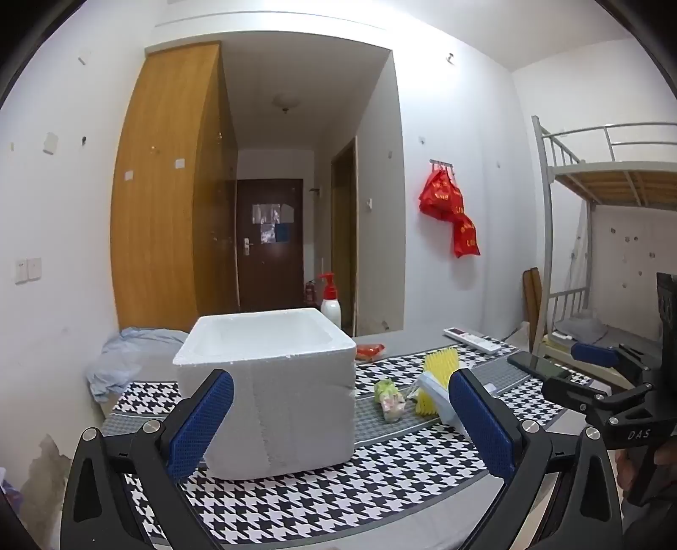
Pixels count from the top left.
| the surface at 169,136 camera range | 108.9 cm |
| range to the surface at 320,164 | 337.6 cm |
| depth of the surface at 282,132 | 295.9 cm |
| true distance the surface at 320,164 to the surface at 169,136 | 256.5 cm |
| the surface at 400,235 depth estimate | 160.8 cm |
